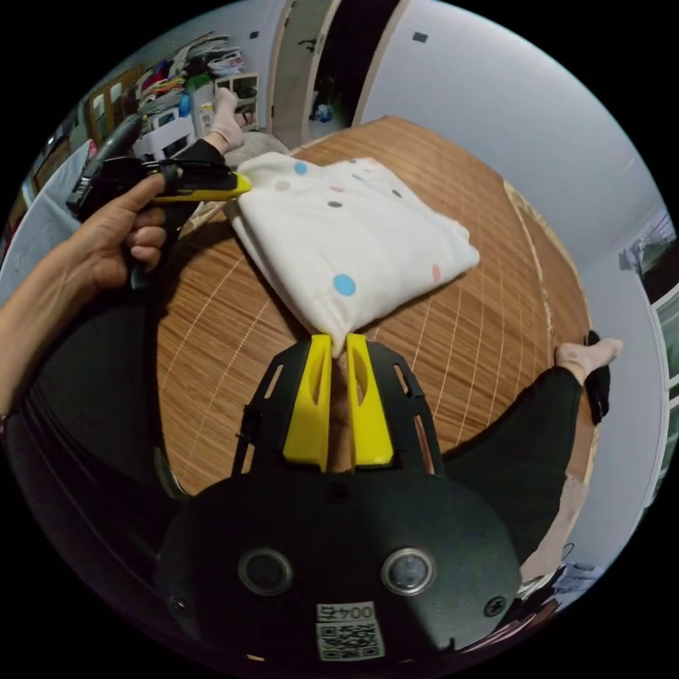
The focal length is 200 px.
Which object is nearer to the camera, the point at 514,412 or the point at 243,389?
the point at 243,389

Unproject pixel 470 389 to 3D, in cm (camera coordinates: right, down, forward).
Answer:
(23.0, 8.0, 30.4)

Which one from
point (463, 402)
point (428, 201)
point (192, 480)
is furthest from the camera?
point (428, 201)

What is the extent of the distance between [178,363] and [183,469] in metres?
0.155

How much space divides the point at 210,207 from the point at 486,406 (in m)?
0.665

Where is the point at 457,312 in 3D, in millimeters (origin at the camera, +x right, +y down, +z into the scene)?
(222, -60, 339)

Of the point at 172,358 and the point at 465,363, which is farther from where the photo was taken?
the point at 465,363

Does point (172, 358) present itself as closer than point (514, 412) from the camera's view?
Yes

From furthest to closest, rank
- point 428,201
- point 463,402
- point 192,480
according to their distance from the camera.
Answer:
1. point 428,201
2. point 463,402
3. point 192,480

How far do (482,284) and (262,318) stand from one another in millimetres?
467

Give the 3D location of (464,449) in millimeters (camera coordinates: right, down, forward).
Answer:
(210, 180, 273)

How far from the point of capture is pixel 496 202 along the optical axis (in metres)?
0.583

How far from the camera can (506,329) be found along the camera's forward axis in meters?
0.361

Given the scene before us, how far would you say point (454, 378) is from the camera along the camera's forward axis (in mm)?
301

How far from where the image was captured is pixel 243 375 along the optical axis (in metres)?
0.239

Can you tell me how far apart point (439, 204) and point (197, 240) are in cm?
60.4

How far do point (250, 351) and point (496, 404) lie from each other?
17.68 inches

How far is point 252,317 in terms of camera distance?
0.848 ft

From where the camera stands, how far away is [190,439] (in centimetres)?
20.5

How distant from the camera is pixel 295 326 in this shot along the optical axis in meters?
0.268

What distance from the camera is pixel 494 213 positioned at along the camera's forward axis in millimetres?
532

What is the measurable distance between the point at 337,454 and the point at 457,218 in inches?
25.17

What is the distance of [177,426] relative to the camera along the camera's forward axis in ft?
0.670
